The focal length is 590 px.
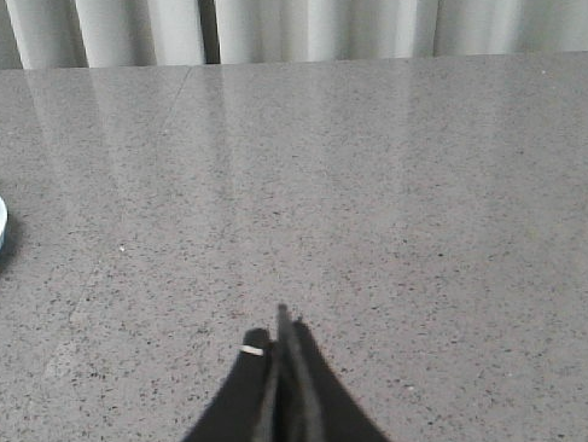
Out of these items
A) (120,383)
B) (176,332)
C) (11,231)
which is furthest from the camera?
(11,231)

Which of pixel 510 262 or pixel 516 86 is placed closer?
pixel 510 262

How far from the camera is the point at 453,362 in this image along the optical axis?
327 millimetres

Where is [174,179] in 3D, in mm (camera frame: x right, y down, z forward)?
(-103, -36, 506)

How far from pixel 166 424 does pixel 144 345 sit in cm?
5.8

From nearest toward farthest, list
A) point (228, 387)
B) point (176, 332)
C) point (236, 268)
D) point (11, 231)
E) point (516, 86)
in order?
point (228, 387), point (176, 332), point (236, 268), point (11, 231), point (516, 86)

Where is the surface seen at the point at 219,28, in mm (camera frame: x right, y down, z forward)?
(-96, -247, 758)

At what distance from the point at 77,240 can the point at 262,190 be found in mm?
149

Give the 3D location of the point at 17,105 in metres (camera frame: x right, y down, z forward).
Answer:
(-0.311, -0.130, 0.659)

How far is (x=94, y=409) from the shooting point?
0.998 ft

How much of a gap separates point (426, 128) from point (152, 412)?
0.387m

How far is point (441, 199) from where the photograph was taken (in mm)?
467

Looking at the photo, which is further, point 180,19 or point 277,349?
point 180,19

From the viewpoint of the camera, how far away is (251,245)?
1.382ft

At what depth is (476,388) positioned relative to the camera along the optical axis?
31.3cm

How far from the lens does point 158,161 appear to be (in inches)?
21.07

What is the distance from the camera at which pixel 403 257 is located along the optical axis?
1.330 ft

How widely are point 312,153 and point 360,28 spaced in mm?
303

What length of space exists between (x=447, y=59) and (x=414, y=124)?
0.659 ft

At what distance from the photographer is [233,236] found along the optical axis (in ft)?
1.417

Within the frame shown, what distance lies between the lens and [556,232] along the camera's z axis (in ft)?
1.401

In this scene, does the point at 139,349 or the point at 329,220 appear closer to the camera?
the point at 139,349

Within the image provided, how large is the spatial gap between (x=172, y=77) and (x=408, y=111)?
0.296m
